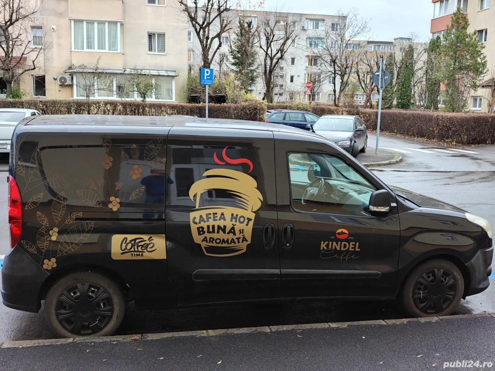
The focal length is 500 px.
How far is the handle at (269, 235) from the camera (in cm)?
419.5
